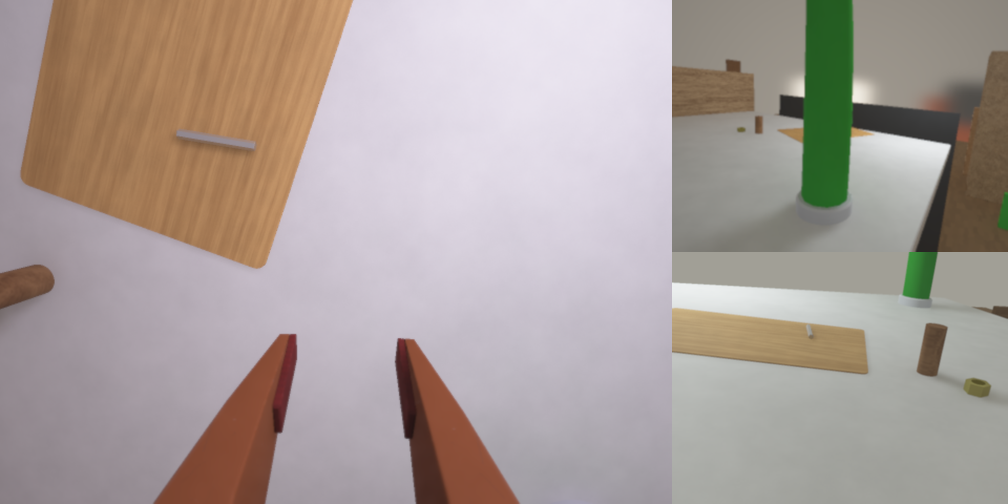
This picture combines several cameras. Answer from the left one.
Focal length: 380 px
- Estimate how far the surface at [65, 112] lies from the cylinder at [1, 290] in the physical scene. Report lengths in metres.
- 0.151 m
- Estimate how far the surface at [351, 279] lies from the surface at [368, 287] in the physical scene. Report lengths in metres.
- 0.016 m
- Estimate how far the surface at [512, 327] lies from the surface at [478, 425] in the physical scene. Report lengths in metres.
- 0.098 m
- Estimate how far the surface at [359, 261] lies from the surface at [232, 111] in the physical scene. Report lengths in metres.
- 0.160 m
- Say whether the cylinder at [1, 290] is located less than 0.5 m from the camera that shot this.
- yes
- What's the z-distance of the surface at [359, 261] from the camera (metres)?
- 0.329 m
